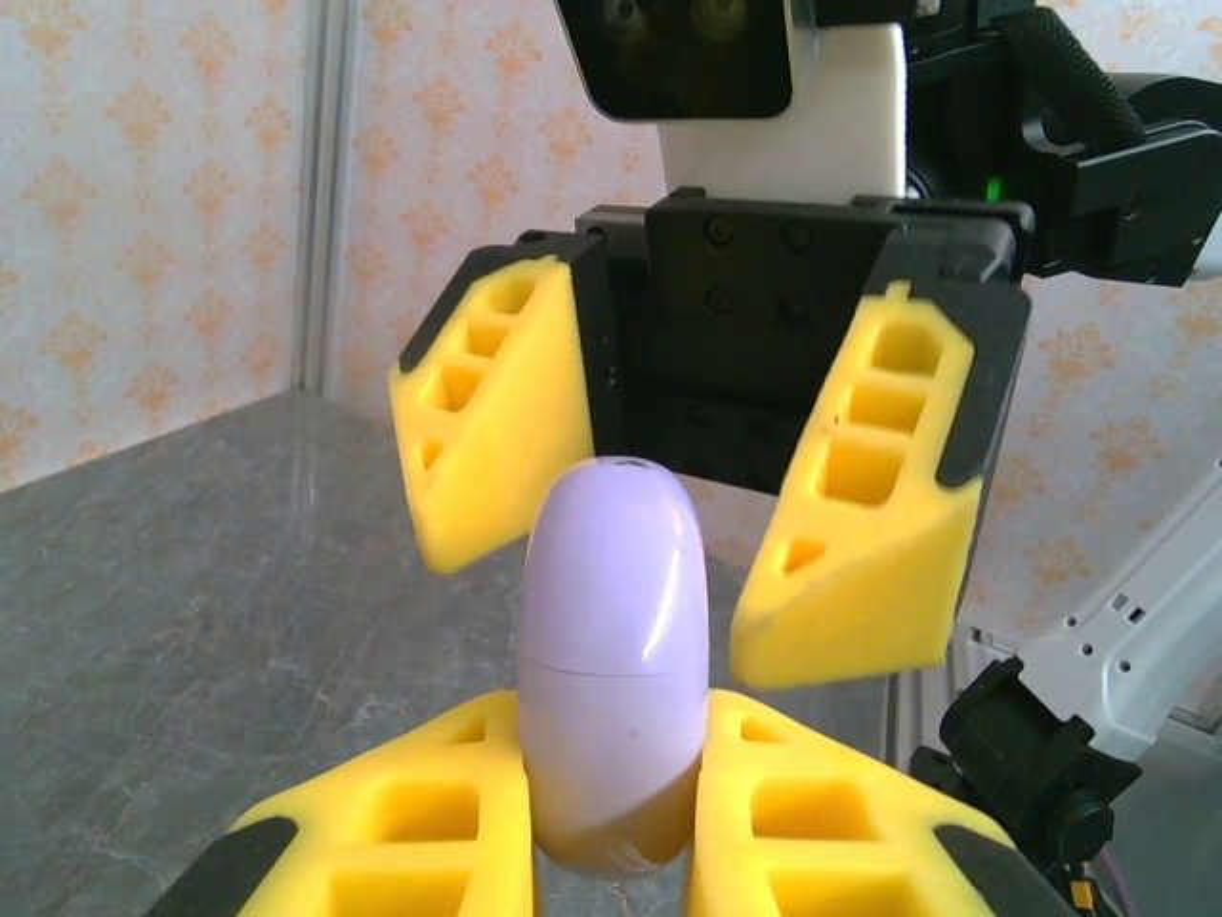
<question>what length is the closed lavender charging case @ (x=611, y=658)
Give it in cm.</question>
<answer>4.2 cm</answer>
<question>What width must the gripper clear to close on the closed lavender charging case @ (x=611, y=658)? Give it in cm.</question>
<answer>1.8 cm</answer>
<question>What's the range from the camera to the closed lavender charging case @ (x=611, y=658)? Give it in cm.</question>
<answer>6.9 cm</answer>
